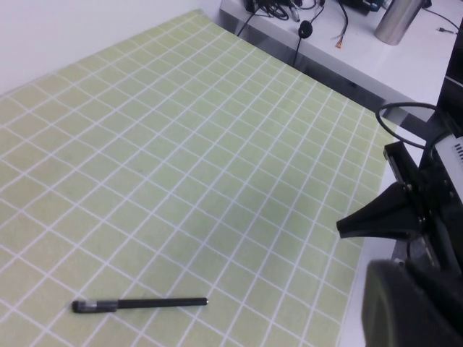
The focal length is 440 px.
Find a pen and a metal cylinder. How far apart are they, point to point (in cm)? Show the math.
Pen: at (139, 304), depth ≈ 47.7 cm
Metal cylinder: at (397, 14), depth ≈ 100.2 cm
Offset in the image plane ≈ 70.2 cm
Depth offset = 100.2 - 47.7 = 52.5 cm
Total distance = √(offset in the image plane² + depth offset²) = √(70.2² + 52.5²) = 87.7 cm
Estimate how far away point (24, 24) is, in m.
0.593
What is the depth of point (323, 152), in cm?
79.3
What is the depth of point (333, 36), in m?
1.010
